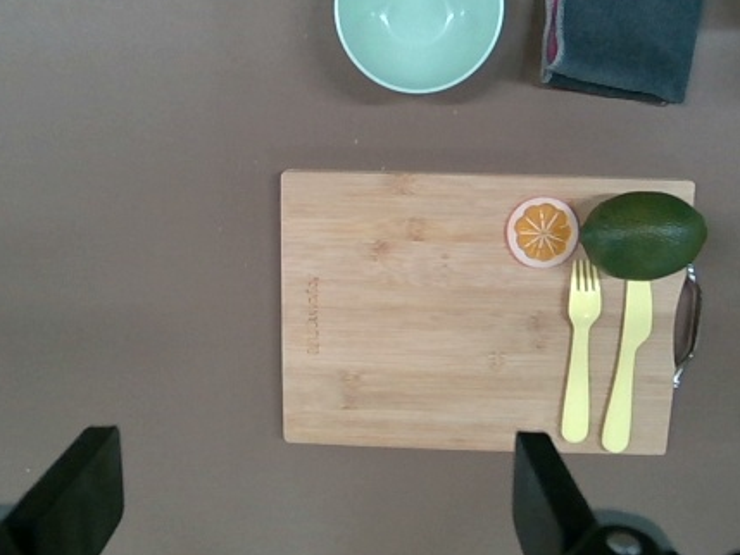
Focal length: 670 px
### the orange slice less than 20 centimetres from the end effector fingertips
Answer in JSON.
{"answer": false}

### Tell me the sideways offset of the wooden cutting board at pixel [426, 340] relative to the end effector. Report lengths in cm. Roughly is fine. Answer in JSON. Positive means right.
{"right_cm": 6}

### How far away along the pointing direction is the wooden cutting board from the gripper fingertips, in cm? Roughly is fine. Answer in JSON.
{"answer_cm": 39}

